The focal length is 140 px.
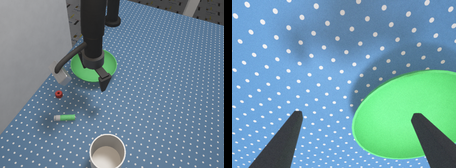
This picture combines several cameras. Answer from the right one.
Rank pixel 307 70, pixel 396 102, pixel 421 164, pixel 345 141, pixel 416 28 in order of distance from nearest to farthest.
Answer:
pixel 416 28 < pixel 307 70 < pixel 396 102 < pixel 345 141 < pixel 421 164

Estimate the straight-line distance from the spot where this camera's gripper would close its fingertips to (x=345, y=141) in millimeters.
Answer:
170

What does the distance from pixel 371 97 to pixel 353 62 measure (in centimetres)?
5.8

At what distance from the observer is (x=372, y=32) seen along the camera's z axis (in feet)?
0.546

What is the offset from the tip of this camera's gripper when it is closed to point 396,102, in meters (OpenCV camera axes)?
(0.069, -0.002, 0.084)

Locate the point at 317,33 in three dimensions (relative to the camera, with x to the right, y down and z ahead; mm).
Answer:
(-31, -60, 167)

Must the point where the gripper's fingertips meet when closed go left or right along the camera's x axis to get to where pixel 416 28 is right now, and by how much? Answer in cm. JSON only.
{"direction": "right", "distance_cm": 7.2}

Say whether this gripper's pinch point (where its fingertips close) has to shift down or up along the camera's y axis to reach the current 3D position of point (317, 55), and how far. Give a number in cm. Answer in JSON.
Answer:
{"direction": "up", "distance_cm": 6.9}

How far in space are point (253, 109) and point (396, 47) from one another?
0.242 m

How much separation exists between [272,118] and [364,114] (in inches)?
6.31

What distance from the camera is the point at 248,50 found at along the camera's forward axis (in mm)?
177

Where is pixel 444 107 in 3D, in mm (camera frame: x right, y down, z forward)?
(159, 38, 220)

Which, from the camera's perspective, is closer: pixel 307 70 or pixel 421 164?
pixel 307 70

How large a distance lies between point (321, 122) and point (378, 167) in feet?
0.667

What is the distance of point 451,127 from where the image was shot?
0.223 meters

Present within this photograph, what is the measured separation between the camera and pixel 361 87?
0.689 feet

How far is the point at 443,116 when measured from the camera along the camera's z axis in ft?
0.744

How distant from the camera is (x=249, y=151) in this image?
0.299 metres

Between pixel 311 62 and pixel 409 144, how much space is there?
222 mm

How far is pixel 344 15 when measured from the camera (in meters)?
0.156

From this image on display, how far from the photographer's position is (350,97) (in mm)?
220

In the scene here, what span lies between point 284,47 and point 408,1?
152mm

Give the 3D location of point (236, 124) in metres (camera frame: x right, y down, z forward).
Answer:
(-0.194, 0.073, 0.252)

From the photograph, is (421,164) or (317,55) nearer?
(317,55)

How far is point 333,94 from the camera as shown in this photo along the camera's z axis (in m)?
0.217

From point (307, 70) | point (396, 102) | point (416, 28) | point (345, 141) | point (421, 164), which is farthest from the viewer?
point (421, 164)

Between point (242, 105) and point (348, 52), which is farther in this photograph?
point (242, 105)
